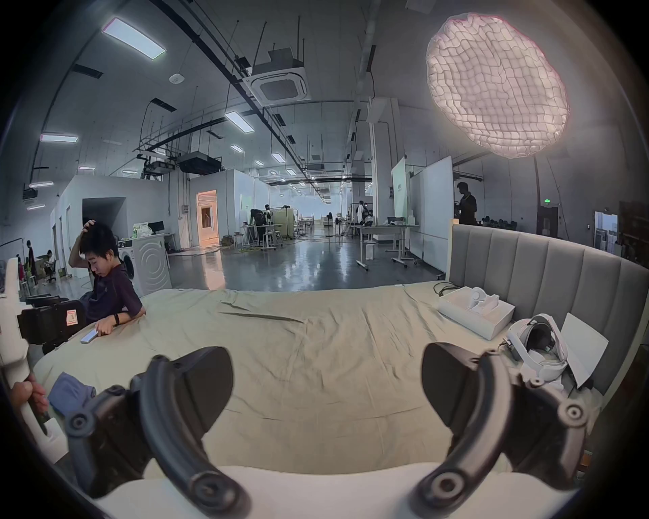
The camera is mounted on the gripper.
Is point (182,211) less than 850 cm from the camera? yes
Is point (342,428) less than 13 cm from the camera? no
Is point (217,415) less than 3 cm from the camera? no
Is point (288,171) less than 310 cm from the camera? no
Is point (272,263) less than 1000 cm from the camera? yes
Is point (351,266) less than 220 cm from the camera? no
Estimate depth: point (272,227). Its depth is about 607 cm.
